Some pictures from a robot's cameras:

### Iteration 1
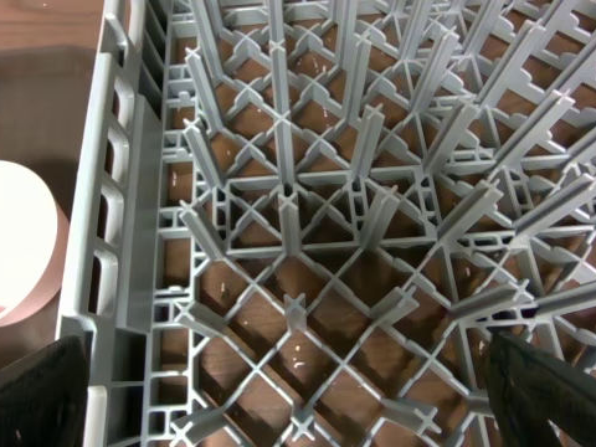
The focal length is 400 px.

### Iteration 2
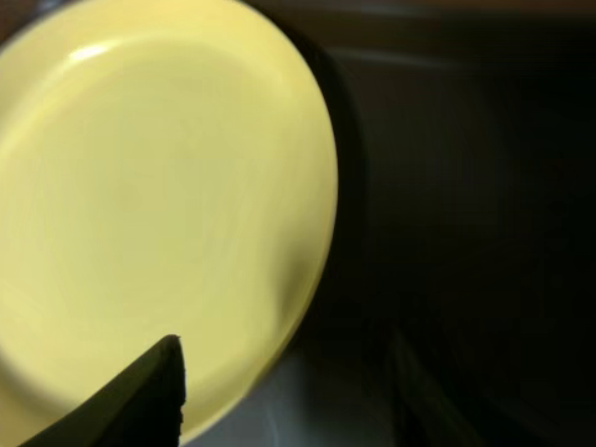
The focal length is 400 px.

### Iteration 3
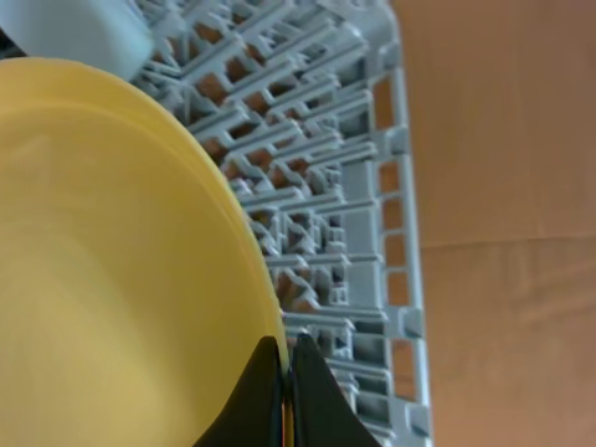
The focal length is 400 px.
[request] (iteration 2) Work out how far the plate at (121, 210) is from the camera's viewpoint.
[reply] 16.4 centimetres.
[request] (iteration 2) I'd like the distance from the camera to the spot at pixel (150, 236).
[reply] About 15.8 centimetres from the camera.
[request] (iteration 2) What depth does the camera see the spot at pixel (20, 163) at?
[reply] About 17.8 centimetres.
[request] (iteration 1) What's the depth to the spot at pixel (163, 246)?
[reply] 28.9 centimetres.
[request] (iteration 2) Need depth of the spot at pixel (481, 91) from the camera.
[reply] The depth is 14.6 centimetres.
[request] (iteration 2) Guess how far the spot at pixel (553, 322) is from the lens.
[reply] Depth: 12.4 centimetres.
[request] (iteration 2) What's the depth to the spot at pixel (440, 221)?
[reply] That's 13.8 centimetres.
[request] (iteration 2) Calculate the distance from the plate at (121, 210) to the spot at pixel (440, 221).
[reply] 12.5 centimetres
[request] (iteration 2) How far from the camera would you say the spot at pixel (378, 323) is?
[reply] Roughly 13.5 centimetres.
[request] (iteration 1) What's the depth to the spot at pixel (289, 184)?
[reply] Around 30.0 centimetres.
